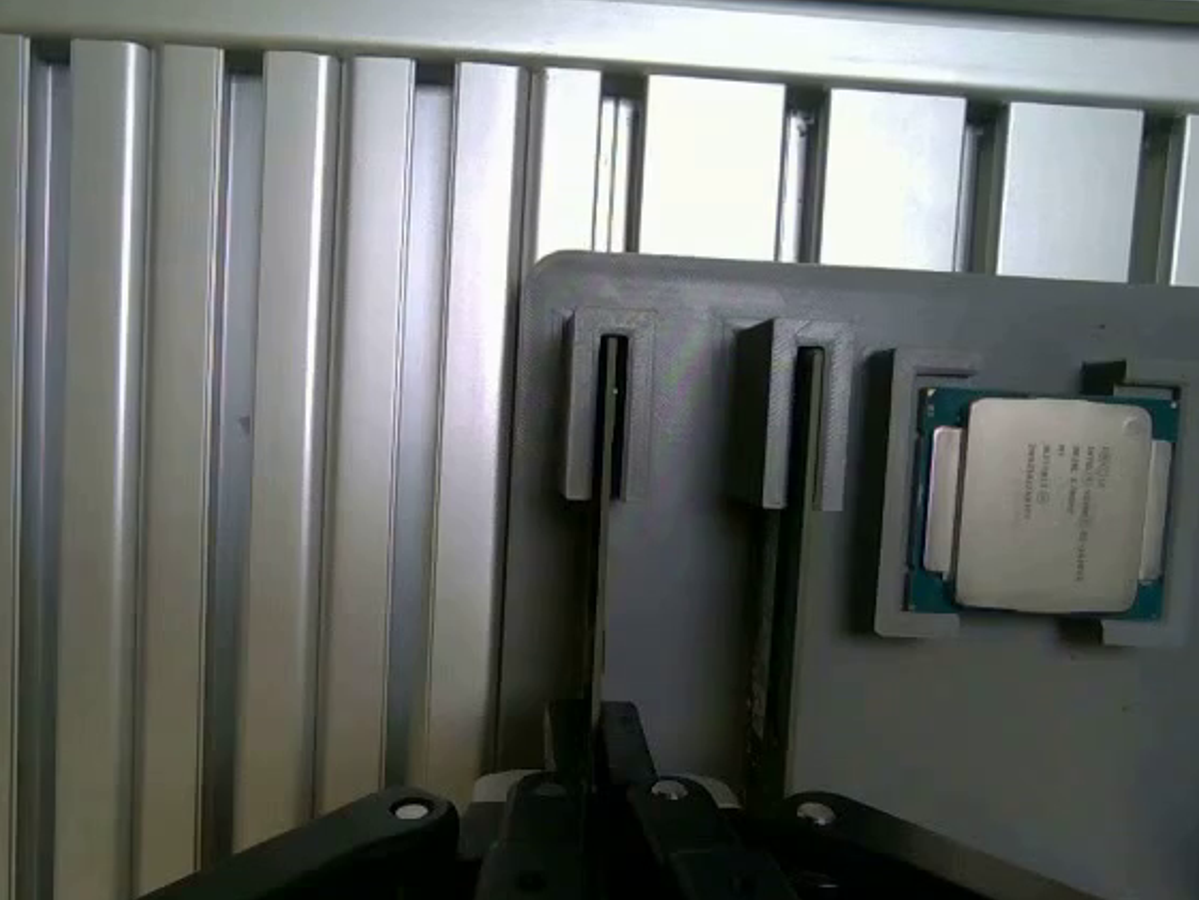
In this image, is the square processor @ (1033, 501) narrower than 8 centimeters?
Yes
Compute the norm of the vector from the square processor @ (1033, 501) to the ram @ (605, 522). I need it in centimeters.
8.5 centimeters
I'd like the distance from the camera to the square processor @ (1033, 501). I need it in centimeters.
16.4 centimeters
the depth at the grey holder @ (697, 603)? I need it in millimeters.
177 millimeters
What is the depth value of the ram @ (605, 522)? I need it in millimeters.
155 millimeters
